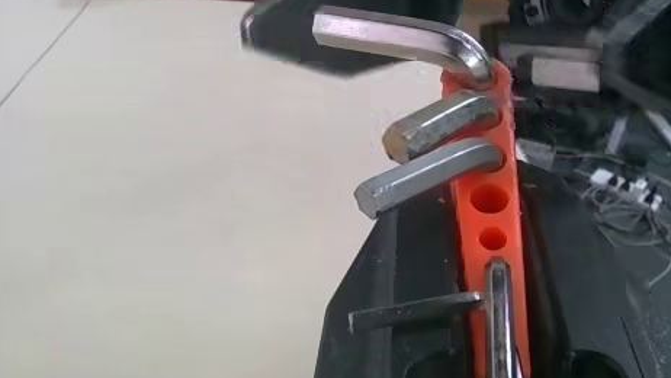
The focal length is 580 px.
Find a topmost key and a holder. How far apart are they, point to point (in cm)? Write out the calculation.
Topmost key: at (395, 38), depth ≈ 8.5 cm
Holder: at (485, 217), depth ≈ 7.0 cm
Offset across the image ≈ 2.7 cm
Depth offset = 8.5 - 7.0 = 1.5 cm
Distance = √(offset across the image² + depth offset²) = √(2.7² + 1.5²) = 3.1 cm
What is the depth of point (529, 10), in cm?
14.5
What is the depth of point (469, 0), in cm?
15.7
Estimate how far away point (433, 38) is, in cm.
8.4
